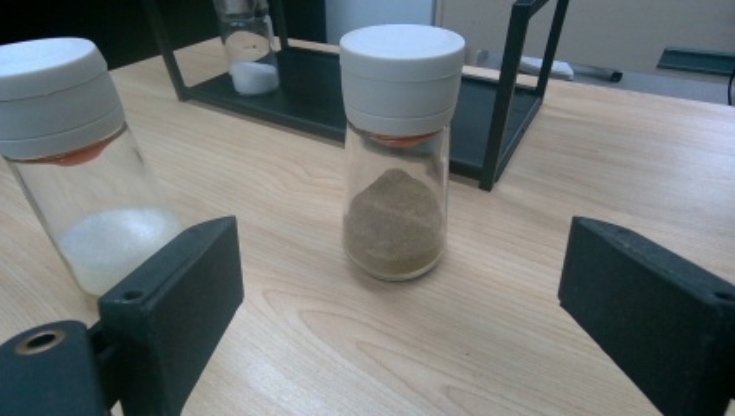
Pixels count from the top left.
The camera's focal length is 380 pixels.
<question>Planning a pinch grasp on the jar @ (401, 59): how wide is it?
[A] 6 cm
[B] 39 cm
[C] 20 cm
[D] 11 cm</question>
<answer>A</answer>
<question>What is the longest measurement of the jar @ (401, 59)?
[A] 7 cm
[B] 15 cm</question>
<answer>B</answer>
